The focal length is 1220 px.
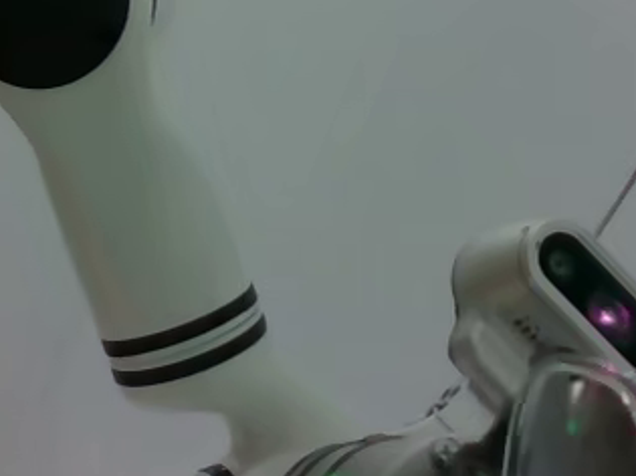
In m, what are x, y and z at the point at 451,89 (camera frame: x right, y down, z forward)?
(0.079, -0.088, 0.722)

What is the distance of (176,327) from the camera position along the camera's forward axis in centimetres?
45.7

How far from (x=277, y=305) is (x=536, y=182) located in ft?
0.554

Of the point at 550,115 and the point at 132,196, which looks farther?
the point at 550,115

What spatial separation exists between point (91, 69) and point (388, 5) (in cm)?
34.0

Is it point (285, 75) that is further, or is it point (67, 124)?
point (285, 75)

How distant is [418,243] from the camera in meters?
0.726

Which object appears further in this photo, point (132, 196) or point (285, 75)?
point (285, 75)

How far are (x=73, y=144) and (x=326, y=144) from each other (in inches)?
12.23

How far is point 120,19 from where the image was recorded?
40.6 cm

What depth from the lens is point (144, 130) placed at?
1.417 feet

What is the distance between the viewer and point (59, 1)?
39.9 centimetres

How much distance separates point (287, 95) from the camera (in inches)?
28.38

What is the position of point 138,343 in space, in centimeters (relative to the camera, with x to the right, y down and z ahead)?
(-6.7, 4.0, 45.9)

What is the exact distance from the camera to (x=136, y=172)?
0.436 m

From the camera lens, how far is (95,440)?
2.386 feet

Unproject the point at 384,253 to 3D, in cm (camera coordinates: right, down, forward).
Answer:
(3.9, 0.9, 72.6)

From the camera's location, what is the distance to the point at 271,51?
720 mm

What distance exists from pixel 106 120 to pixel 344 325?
0.329 metres

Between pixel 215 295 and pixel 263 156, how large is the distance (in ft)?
0.878

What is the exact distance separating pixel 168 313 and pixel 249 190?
0.274 metres
